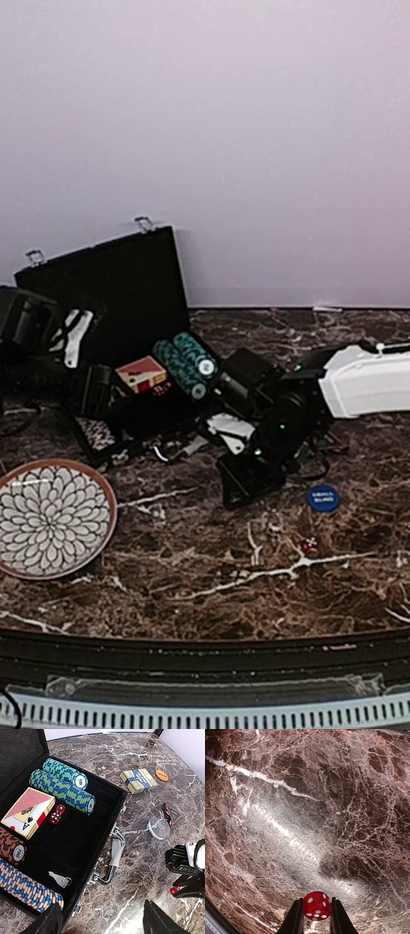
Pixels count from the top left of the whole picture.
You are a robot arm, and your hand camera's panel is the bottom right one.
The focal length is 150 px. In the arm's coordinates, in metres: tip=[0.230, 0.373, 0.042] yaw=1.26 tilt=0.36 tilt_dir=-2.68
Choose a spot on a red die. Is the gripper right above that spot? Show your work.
Red die: at (317, 904)
Where the gripper would land: (325, 885)
Gap right in the picture ≈ 0.003 m
Gap up in the picture ≈ 0.007 m (measured in the arm's xy plane; from this camera angle, the point appears below the landing spot)
Picture right, in the arm's axes = (cos(yaw), sin(yaw)) = (cos(1.26), sin(1.26)) = (0.306, 0.952)
Picture up, in the arm's axes = (-sin(yaw), cos(yaw)) = (-0.952, 0.306)
Move = gap right × picture right + gap up × picture up = 0.003 × (0.306, 0.952) + 0.007 × (-0.952, 0.306) = (-0.006, 0.005) m
Goal = tip + move = (0.230, 0.373) + (-0.006, 0.005) = (0.224, 0.378) m
Length of the move = √((-0.006)² + 0.005²) = 0.008 m
Lined up (within 0.02 m)? 0.008 < 0.02, so yes
